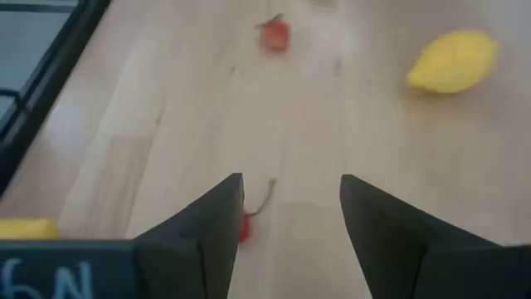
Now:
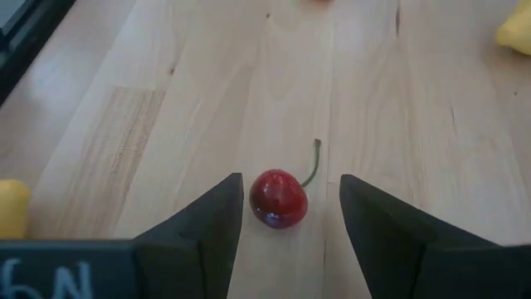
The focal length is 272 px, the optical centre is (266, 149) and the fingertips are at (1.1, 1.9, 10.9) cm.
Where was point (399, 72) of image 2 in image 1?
[337, 112]
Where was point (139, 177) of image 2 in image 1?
[136, 212]
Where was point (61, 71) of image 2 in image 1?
[70, 125]
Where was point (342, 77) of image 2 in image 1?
[292, 119]
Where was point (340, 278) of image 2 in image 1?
[294, 282]
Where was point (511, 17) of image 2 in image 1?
[417, 66]
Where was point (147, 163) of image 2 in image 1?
[141, 200]
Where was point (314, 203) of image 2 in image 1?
[268, 226]
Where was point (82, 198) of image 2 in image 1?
[94, 231]
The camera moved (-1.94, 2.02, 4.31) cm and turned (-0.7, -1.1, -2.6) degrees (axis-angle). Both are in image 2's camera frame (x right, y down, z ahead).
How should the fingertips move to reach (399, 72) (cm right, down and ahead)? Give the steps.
Same point in image 1: (337, 112)
Lens distortion: small
Corrected for the turn = (337, 112) rotated by (0.7, 1.1, 2.6) degrees = (344, 112)
Parallax in x = 344 - 399 = -55 px
Pixels from centre = 344 - 266 = 78 px
Depth = (focal length * move right - pixels from centre * move ahead) / parallax = (272 * (-1.94) - 78 * 4.31) / (-55) = (-527.68 - 336.18) / (-55) = -863.86 / (-55) = 15.7 cm
Right of the camera = (x - centre x) * depth / focal length = (399 - 266) * 15.7 / 272 = 7.7 cm
Down from the camera = (y - centre y) * depth / focal length = (72 - 149) * 15.7 / 272 = -4.4 cm
From the fingertips = (right, down, depth) - fingertips = (7.7, -4.4, 15.7) - (1.1, 1.9, 10.9) = (6.6, -6.3, 4.8) cm
Would closing now pinch that exact spot? no
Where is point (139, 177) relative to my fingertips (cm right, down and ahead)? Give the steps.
Same point in image 1: (136, 212)
Lens distortion: small
Corrected for the turn = (136, 212) rotated by (0.7, 1.1, 2.6) degrees = (140, 202)
Parallax in y = 202 - 177 = 25 px
Pixels from centre = 202 - 149 = 53 px
Depth = (focal length * move down - pixels from centre * move ahead) / parallax = (272 * 2.02 - 53 * 4.31) / 25 = (549.44 - 228.43) / 25 = 321.01 / 25 = 12.8 cm
Right of the camera = (x - centre x) * depth / focal length = (139 - 266) * 12.8 / 272 = -6.0 cm
Down from the camera = (y - centre y) * depth / focal length = (177 - 149) * 12.8 / 272 = 1.3 cm
From the fingertips = (right, down, depth) - fingertips = (-6.0, 1.3, 12.8) - (1.1, 1.9, 10.9) = (-7.1, -0.6, 1.9) cm
Would closing now pinch that exact spot? no
